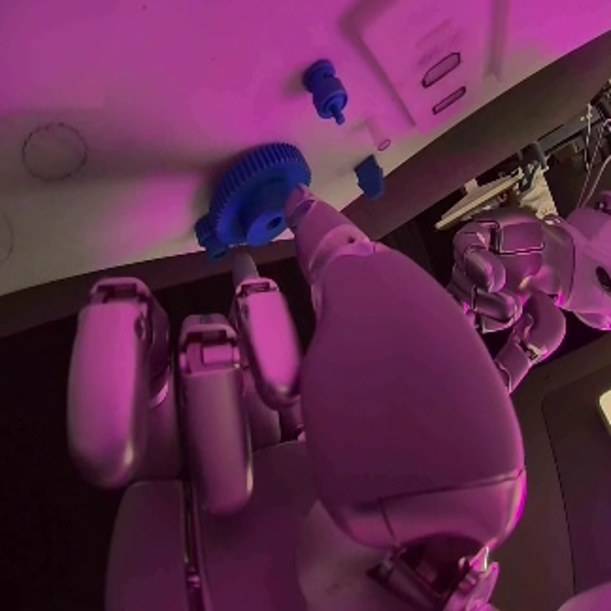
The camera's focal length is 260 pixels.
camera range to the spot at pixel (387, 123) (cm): 14.1
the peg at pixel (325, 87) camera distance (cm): 8.2
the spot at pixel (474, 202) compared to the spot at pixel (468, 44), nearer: spot at pixel (468, 44)
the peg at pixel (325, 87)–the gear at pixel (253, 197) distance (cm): 5.7
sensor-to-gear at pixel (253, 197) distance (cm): 12.3
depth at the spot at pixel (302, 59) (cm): 7.7
